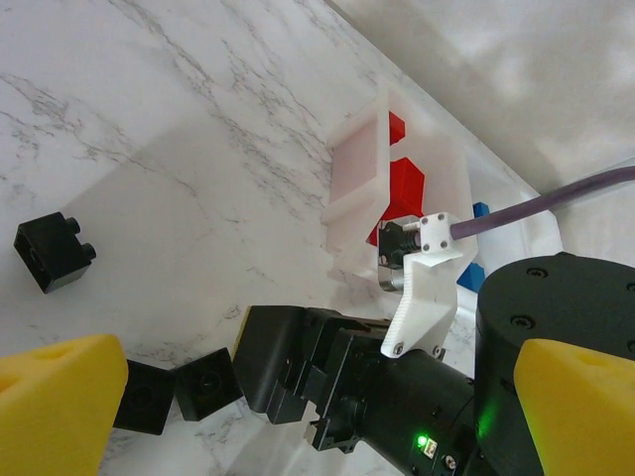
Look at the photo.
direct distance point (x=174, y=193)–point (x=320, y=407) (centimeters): 17.9
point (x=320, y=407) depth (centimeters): 18.1
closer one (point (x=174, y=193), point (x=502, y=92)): point (x=174, y=193)
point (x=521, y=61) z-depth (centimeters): 56.7
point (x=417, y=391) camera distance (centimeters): 17.5
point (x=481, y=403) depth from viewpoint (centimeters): 12.5
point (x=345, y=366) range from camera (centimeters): 17.9
